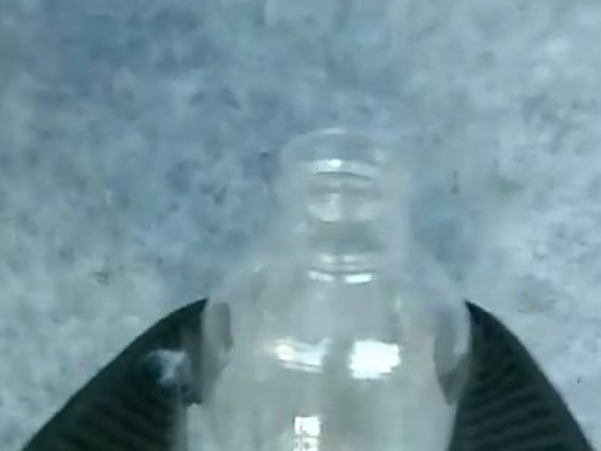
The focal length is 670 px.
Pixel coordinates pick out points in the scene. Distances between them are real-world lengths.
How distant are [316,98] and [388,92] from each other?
0.012m

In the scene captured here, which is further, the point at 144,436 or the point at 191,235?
the point at 191,235

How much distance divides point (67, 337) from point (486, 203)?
0.086 meters

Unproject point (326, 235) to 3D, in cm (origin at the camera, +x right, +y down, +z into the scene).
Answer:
(0.4, 0.2, 11.0)

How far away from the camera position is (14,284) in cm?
13.1

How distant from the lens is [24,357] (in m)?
0.141

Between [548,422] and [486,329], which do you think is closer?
[548,422]

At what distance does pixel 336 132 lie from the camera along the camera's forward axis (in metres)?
0.108

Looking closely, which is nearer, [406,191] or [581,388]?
[406,191]

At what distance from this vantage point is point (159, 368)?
10.3cm

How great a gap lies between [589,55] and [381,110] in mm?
32

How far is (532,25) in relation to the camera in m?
0.096

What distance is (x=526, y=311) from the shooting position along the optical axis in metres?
0.123

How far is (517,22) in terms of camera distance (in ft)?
0.316

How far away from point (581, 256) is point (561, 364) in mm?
25

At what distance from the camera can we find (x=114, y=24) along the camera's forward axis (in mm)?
103

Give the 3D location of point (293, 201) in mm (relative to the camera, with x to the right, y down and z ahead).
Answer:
(-1, -4, 111)

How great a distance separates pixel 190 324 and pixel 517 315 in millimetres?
60

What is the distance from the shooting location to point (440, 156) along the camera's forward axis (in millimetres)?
108

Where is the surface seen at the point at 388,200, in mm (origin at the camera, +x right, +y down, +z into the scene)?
(14, -4, 109)

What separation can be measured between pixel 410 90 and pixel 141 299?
65 mm
